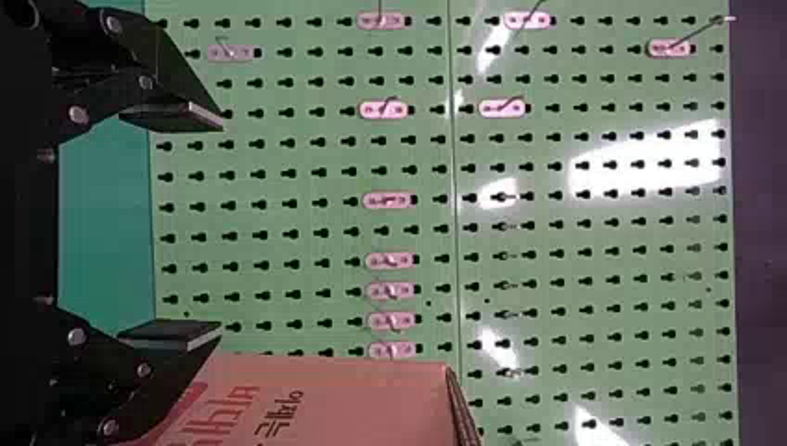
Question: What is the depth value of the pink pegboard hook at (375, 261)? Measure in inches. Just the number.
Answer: 26.5

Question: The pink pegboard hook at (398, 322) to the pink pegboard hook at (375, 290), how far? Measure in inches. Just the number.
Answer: 2.6

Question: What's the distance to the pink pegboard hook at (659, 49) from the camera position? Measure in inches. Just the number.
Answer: 27.0

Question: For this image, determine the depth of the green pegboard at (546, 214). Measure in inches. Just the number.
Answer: 26.9

